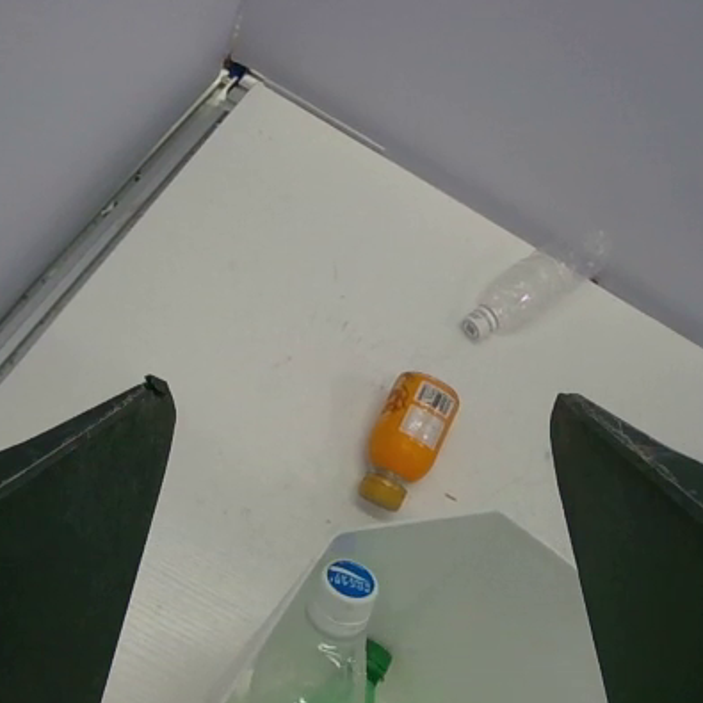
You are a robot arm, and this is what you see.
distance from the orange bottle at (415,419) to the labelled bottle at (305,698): 30 cm
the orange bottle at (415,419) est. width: 6 cm
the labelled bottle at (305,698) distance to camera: 33 cm
